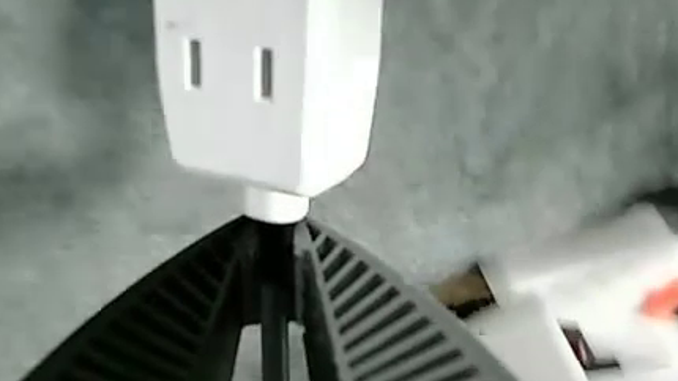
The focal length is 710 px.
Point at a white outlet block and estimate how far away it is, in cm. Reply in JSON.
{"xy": [264, 10], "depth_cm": 9.6}
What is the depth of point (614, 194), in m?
0.21
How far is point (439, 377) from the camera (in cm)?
8.7
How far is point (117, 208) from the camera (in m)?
0.17
